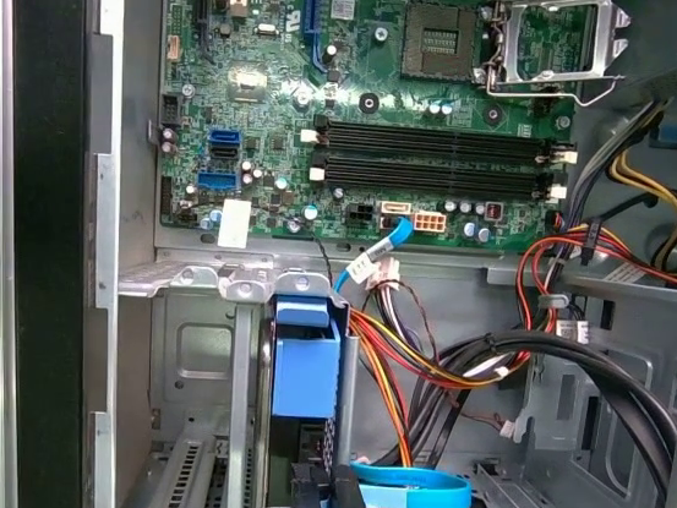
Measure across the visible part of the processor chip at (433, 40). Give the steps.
True size ≈ 4.1 cm
Endpoints: (404, 38), (474, 44)
Size in the image = √((474 − 404)² + (44 − 38)²) = 70 px
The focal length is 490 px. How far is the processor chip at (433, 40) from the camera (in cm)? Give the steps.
Distance = focal length × true size ÷ size in the image = 490 × 4.1 ÷ 70 = 28.7 cm
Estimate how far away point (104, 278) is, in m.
0.141
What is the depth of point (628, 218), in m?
0.309
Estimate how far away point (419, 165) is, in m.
0.284
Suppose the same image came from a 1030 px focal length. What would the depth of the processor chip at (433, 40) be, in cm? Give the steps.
Distance = focal length × true size ÷ size in the image = 1030 × 4.1 ÷ 70 = 60.3 cm
